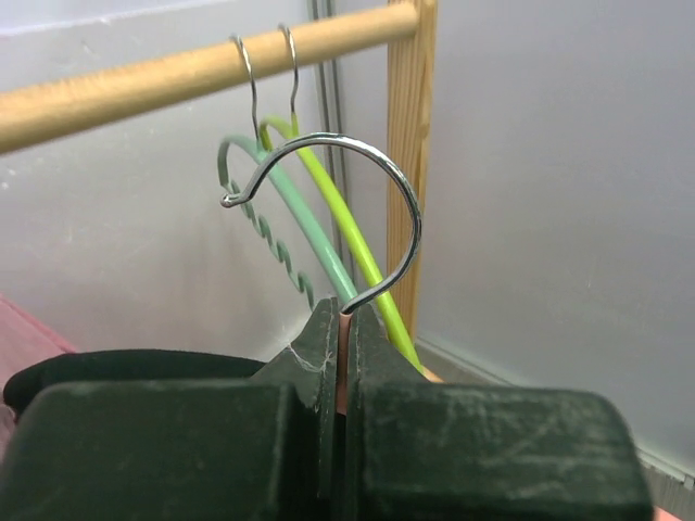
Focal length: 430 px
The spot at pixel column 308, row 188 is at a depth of 0.750m.
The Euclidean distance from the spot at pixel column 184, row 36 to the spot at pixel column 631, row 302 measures 0.656m.
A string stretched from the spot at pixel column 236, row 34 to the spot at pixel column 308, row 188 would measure 0.274m.
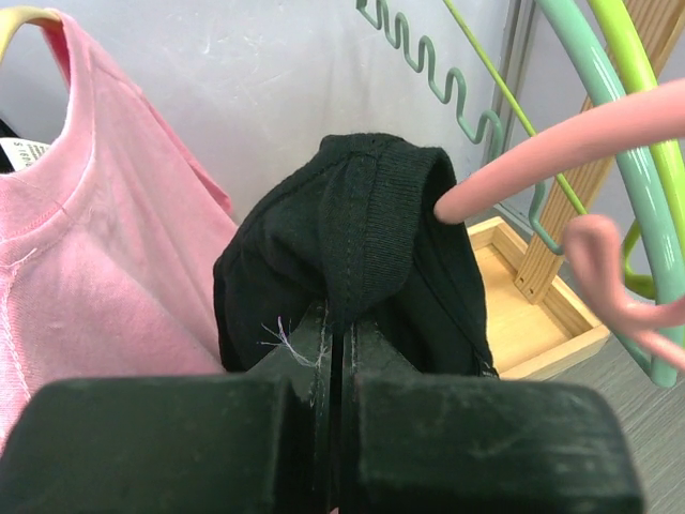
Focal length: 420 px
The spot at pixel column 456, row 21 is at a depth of 0.543m.
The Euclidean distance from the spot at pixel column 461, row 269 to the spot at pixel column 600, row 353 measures 0.539m.
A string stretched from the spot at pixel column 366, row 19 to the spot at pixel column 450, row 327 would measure 0.462m.
